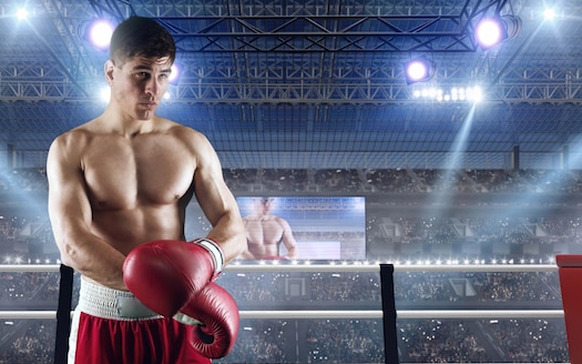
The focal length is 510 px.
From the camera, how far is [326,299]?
13.2m

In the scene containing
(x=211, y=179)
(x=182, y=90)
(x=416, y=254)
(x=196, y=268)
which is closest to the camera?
(x=196, y=268)

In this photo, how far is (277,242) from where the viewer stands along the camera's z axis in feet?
38.1

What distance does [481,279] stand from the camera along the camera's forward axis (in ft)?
46.0

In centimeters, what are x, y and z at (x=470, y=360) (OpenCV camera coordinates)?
(438, 434, 1238)

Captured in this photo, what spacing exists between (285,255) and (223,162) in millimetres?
5441

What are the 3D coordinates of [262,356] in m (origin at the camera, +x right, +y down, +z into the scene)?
(-0.70, 4.27, 12.39)

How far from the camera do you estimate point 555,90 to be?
11.2 metres

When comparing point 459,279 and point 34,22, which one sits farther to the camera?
point 459,279

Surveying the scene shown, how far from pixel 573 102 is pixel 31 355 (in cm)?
1316

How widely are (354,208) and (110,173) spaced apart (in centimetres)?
1076

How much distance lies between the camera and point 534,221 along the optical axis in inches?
561

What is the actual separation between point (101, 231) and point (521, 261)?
14.6 m

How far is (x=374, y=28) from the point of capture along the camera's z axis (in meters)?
9.42

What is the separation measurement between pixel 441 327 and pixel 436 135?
5.05m

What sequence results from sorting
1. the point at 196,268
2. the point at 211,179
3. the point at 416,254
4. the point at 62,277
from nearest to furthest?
the point at 196,268 < the point at 211,179 < the point at 62,277 < the point at 416,254

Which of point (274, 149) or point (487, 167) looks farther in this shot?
point (487, 167)

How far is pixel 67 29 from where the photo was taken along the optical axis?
8.56m

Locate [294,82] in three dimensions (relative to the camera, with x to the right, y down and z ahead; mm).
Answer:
(72, -2167, 11113)

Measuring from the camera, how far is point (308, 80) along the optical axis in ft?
36.5

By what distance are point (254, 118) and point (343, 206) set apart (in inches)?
123

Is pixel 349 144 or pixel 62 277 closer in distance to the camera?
pixel 62 277

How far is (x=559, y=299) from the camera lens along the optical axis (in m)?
13.0
